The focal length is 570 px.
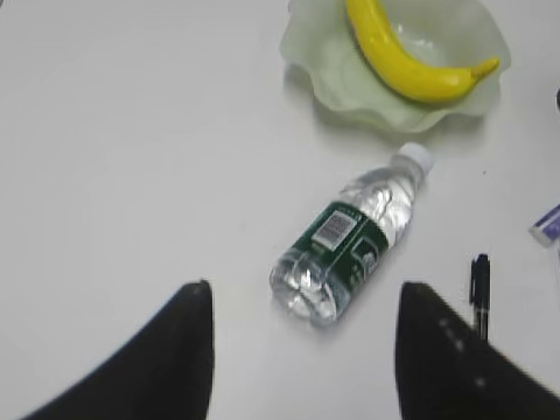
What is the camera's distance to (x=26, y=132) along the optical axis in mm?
527

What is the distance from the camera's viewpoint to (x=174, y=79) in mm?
565

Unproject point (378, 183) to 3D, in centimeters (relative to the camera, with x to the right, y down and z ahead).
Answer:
(7.8, -2.1, 45.3)

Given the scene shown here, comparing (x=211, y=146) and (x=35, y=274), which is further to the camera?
(x=211, y=146)

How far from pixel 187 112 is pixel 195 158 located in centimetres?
5.4

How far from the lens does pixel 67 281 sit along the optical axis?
0.458 m

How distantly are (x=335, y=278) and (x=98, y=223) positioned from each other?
207 millimetres

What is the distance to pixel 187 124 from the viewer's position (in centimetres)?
53.9

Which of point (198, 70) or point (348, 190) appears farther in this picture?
point (198, 70)

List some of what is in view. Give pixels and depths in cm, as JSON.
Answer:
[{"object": "bottle", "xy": [351, 237], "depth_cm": 42.5}]

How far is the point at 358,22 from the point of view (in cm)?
56.4

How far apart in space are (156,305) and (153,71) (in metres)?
0.244

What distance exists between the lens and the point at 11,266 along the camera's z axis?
46.3 centimetres

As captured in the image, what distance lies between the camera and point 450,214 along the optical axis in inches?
19.68

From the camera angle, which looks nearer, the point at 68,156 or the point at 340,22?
the point at 68,156

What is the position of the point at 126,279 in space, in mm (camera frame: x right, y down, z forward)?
(-120, 54, 460)

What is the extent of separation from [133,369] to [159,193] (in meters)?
0.424

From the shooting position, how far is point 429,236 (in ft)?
1.604
